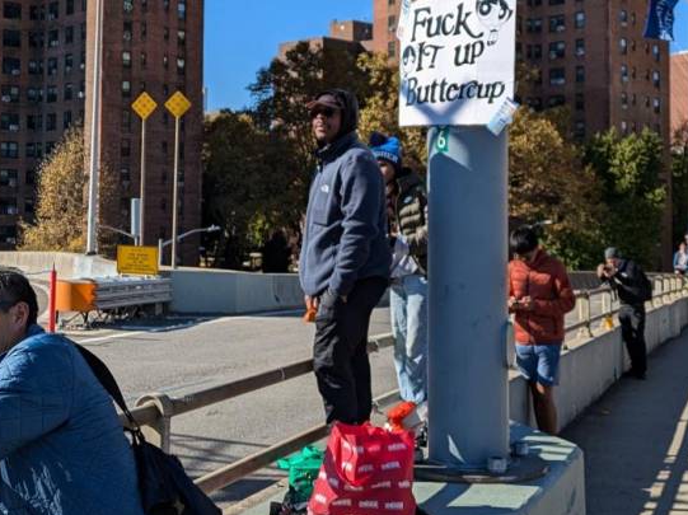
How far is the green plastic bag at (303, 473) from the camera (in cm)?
383.8
